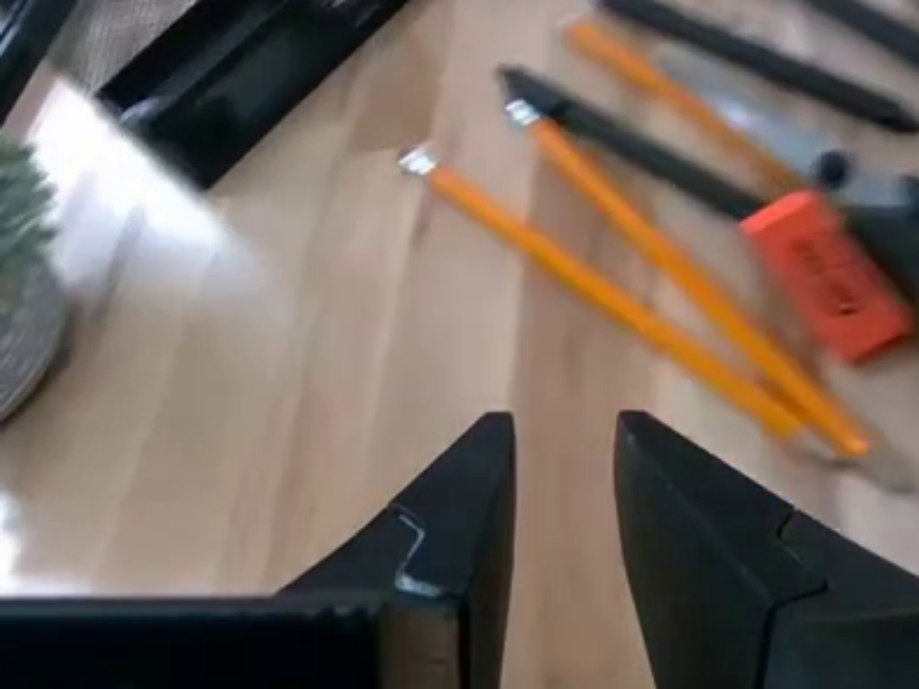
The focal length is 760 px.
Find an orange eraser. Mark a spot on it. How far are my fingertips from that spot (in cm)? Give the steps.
Where the fingertips would meet: pixel (579, 453), depth: about 11.0 cm
Orange eraser: pixel (848, 301), depth: about 19.7 cm
Forward = object depth - fingertip depth = 19.7 - 11.0 = 8.7 cm
Right of the fingertips: about 7.9 cm
Down from the fingertips: about -2.4 cm
Distance = sqrt(forward^2 + right^2 + down^2) = sqrt(8.7^2 + 7.9^2 + (-2.4)^2) = 12.0 cm
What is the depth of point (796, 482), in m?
0.187
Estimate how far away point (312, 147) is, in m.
0.320
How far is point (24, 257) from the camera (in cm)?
25.1
